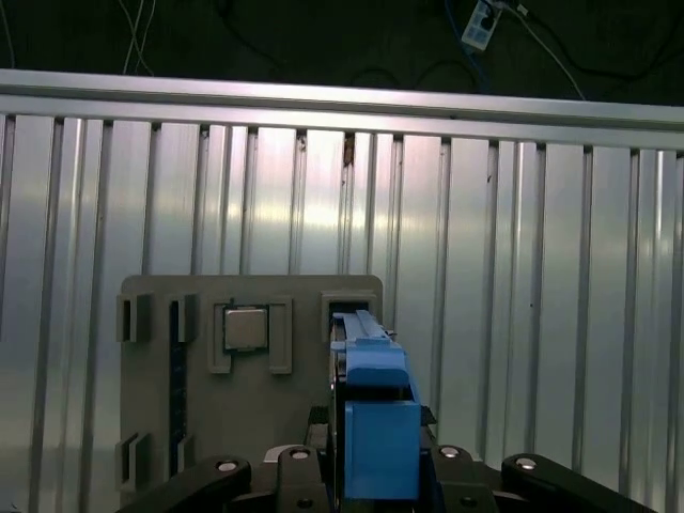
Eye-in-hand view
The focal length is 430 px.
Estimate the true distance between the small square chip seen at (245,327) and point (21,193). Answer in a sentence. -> I get 21.8cm.
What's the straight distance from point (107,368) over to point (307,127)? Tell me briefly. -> Best guess: 25.5cm.
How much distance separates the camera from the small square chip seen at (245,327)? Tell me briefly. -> Estimated at 32.7cm.
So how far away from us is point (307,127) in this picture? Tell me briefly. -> 35.1cm or so.
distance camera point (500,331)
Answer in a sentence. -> Point (500,331) sits about 34.8cm away.
